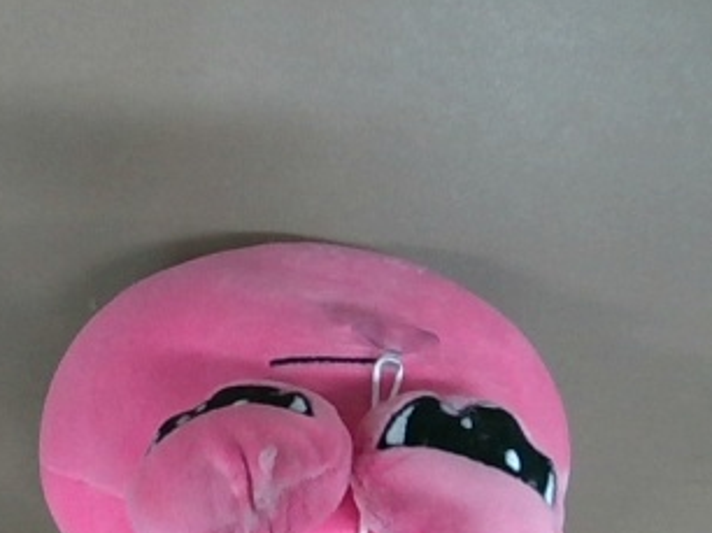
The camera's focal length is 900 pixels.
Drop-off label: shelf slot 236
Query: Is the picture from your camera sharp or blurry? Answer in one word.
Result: Blurry
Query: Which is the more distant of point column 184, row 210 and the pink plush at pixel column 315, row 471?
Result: point column 184, row 210
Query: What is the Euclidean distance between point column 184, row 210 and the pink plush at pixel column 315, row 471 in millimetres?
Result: 193
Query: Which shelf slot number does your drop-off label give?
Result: The label gives shelf slot 236.
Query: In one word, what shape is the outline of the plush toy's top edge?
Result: Rounded
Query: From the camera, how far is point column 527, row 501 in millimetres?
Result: 220
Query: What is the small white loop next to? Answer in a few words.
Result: The dark stitched line
